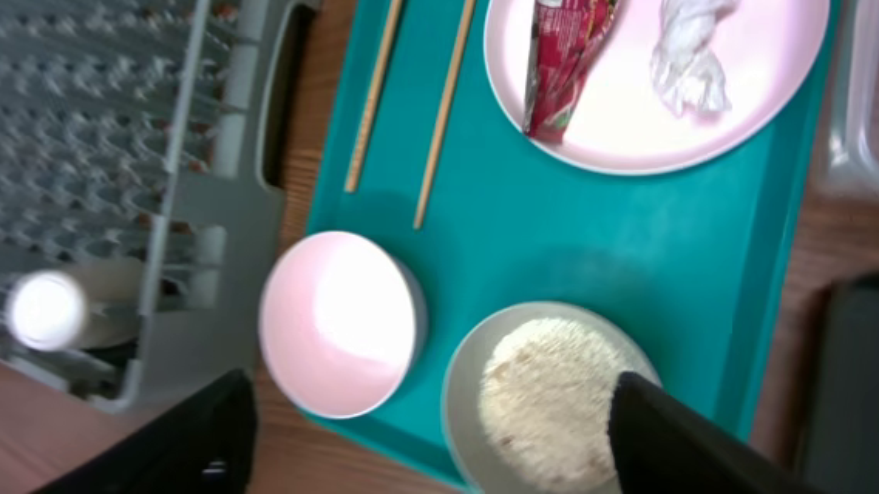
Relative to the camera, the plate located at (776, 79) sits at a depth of 26.8 centimetres.
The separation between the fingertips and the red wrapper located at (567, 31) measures 27.2 centimetres.
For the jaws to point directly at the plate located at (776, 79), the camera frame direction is up.
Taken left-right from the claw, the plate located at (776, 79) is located 18.5 centimetres right.
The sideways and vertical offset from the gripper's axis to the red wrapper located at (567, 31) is 8.2 centimetres right and 4.6 centimetres up.
